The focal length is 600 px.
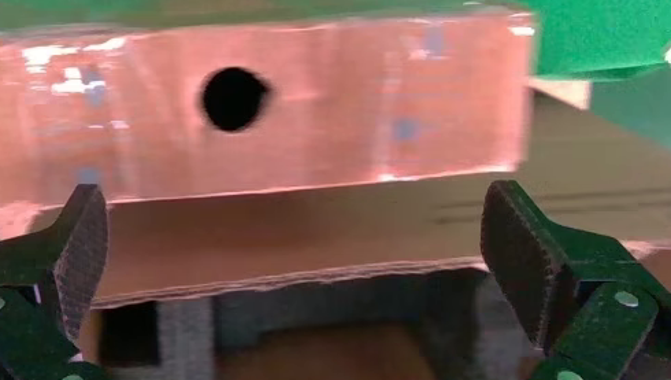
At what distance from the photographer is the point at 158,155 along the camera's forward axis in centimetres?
16.5

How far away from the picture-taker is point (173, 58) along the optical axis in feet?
0.511

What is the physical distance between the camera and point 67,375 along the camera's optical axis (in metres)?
0.082

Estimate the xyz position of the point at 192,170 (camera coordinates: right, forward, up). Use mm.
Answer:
(-41, 168, 5)

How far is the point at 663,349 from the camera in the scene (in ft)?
0.358

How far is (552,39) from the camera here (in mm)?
410

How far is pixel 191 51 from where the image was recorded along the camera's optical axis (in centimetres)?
15.6

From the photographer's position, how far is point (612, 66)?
42.6cm

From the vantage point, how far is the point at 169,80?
15.8 centimetres

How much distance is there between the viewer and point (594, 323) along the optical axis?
0.336 ft
